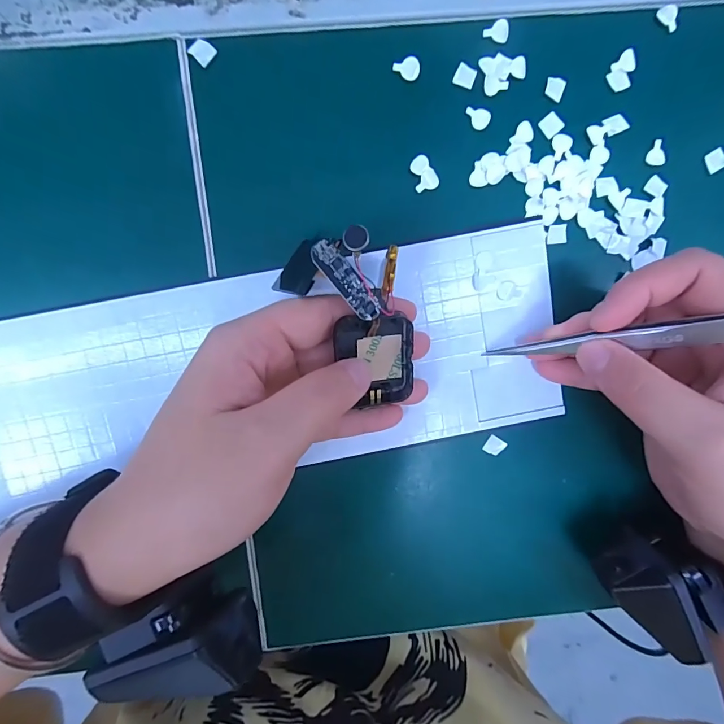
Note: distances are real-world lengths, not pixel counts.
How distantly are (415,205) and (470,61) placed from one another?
0.066 meters

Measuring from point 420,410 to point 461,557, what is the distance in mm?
101

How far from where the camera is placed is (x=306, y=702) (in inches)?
8.57

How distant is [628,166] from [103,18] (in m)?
0.243

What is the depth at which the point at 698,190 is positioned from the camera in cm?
19.8

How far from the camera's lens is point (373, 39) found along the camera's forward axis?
18.2 cm

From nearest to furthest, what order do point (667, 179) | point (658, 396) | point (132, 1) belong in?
1. point (658, 396)
2. point (132, 1)
3. point (667, 179)

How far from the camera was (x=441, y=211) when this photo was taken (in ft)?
0.637

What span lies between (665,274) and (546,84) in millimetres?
105

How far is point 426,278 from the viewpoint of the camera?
0.193 meters

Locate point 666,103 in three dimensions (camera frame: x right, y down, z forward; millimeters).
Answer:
(142, -121, 192)

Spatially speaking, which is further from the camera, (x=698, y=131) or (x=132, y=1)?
(x=698, y=131)

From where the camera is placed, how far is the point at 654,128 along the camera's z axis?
192mm

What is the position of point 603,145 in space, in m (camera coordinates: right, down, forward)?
(0.113, -0.101, 0.192)

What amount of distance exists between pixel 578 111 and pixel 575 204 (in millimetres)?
42

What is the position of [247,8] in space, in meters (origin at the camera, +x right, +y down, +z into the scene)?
(-0.050, -0.154, 0.178)

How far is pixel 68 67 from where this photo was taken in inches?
17.86

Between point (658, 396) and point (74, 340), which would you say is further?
point (74, 340)

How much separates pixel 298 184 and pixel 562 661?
1.494 metres

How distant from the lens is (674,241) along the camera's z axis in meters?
0.201

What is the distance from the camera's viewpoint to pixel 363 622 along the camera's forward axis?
236 millimetres

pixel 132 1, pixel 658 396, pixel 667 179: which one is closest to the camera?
pixel 658 396
